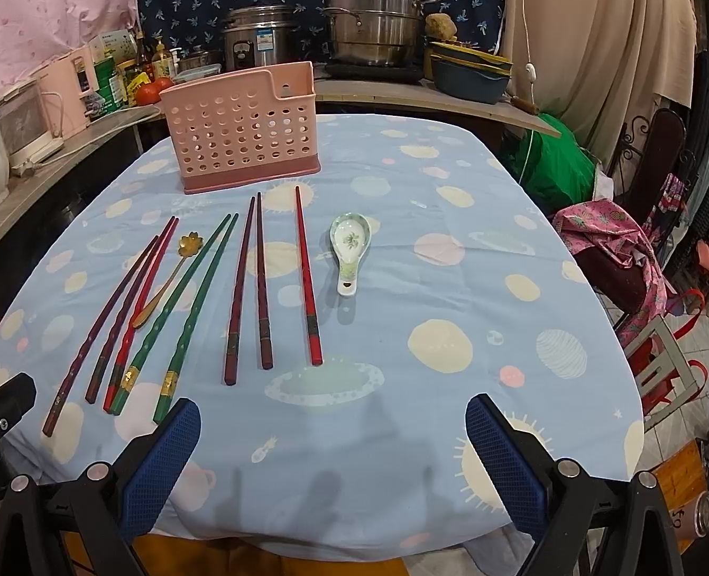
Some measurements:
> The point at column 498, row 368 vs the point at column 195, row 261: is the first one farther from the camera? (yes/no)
no
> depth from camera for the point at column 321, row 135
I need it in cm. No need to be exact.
52 centimetres
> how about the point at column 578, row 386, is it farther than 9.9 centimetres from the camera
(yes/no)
yes
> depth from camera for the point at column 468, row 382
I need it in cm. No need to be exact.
20 centimetres
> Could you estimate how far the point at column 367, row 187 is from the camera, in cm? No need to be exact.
38 centimetres
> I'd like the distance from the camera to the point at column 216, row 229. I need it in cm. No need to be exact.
32 centimetres
